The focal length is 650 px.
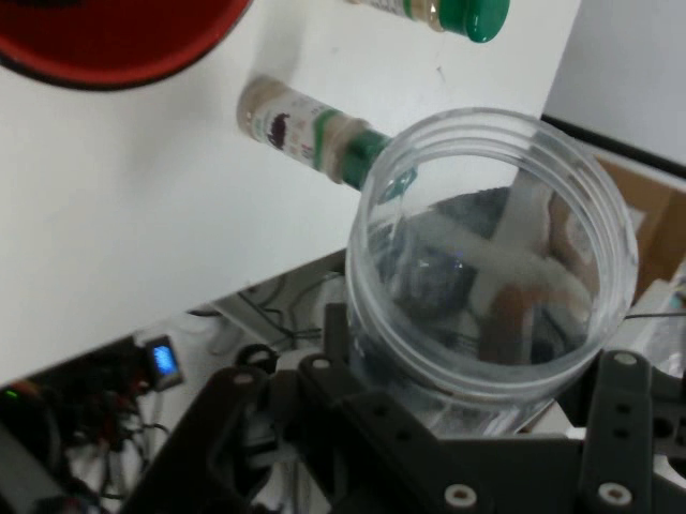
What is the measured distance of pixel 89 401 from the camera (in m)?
0.690

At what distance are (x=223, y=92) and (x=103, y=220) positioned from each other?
97 mm

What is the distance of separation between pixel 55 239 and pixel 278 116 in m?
0.134

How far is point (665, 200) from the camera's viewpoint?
1.172 meters

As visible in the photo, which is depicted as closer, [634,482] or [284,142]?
[634,482]

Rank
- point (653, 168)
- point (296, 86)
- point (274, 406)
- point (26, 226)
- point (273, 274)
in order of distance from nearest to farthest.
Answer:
point (274, 406) < point (26, 226) < point (296, 86) < point (273, 274) < point (653, 168)

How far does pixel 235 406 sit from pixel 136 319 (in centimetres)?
28.4

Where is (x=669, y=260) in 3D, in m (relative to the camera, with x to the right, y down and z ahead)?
(0.594, 0.009, 1.194)

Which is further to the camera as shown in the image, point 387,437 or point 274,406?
point 274,406

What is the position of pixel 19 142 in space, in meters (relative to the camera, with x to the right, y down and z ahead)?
(-0.142, -0.050, 0.287)

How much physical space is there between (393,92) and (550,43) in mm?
275

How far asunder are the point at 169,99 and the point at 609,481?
0.977 feet

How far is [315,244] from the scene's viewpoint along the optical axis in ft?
1.672

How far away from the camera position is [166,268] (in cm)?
39.3

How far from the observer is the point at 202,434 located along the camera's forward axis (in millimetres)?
118

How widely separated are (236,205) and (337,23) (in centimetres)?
13.3

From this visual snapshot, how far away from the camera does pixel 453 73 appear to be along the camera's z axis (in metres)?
0.561

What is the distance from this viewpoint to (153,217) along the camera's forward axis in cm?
36.6

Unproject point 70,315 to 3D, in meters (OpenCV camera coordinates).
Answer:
(-0.147, 0.032, 0.352)

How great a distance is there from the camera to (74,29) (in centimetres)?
24.9

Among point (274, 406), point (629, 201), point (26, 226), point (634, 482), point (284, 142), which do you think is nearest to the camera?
point (634, 482)

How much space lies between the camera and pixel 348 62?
443mm

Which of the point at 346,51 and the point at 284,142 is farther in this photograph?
the point at 346,51
